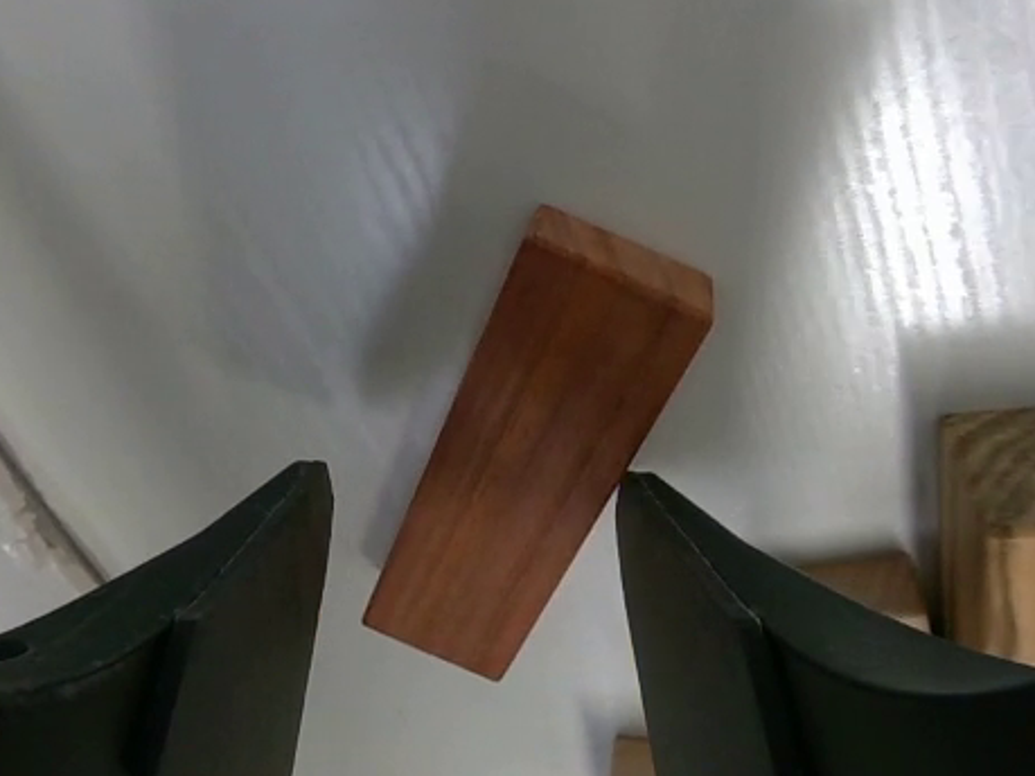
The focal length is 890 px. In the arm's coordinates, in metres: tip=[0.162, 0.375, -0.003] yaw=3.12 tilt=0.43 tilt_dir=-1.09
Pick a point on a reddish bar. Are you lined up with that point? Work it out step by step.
Reddish bar: at (540, 438)
Where the gripper would land: (466, 487)
Gap right in the image ≈ 0.013 m
Gap up in the image ≈ 0.015 m
Image right, in the arm's axes = (cos(yaw), sin(yaw)) = (cos(3.12), sin(3.12)) = (-1.000, 0.022)
Image up, in the arm's axes = (-sin(yaw), cos(yaw)) = (-0.022, -1.000)
Move = gap right × image right + gap up × image up = 0.013 × (-1.000, 0.022) + 0.015 × (-0.022, -1.000) = (-0.013, -0.015) m
Goal = tip + move = (0.162, 0.375) + (-0.013, -0.015) = (0.149, 0.360) m
Length of the move = √((-0.013)² + (-0.015)²) = 0.01985 m
Lined up (within 0.02 m)? 0.01985 < 0.02, so yes
